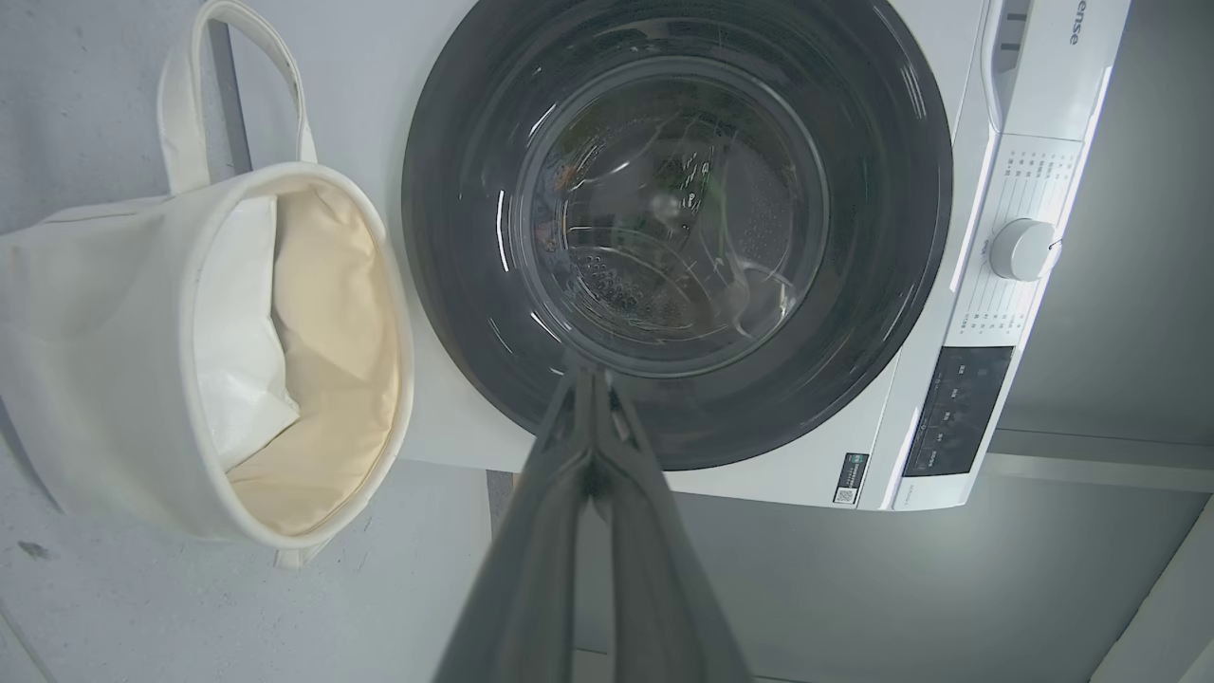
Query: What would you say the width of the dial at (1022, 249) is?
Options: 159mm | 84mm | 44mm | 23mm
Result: 44mm
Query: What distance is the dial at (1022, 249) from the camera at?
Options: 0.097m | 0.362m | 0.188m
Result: 0.362m
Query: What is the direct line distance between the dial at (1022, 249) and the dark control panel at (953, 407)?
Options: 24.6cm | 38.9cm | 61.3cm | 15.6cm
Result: 15.6cm
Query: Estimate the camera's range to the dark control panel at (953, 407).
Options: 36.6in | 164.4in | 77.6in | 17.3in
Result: 17.3in
